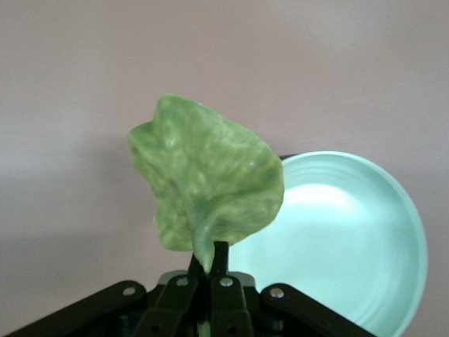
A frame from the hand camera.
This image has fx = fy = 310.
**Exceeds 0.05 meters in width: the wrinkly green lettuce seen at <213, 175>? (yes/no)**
Yes.

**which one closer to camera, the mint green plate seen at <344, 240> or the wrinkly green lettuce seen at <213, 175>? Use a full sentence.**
Checking the mint green plate seen at <344, 240> against the wrinkly green lettuce seen at <213, 175>, the one with less depth is the wrinkly green lettuce.

